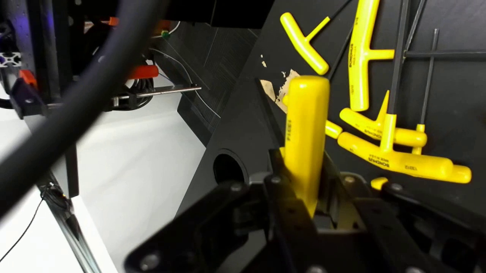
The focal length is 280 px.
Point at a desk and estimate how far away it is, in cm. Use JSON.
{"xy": [243, 121], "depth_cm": 39.9}
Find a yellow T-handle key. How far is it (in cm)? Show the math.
Position in the image: (306, 125)
Edge pixels: (284, 144), (324, 147)
Apparent span = √((324 − 284)² + (147 − 144)²) = 40 px
Real span ≈ 2.0 cm
Distance from the camera = focal length × real span / apparent span = 280 × 2.0 / 40 = 14.0 cm
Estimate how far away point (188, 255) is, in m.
0.085
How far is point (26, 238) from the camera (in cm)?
119.8
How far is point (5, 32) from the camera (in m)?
0.387
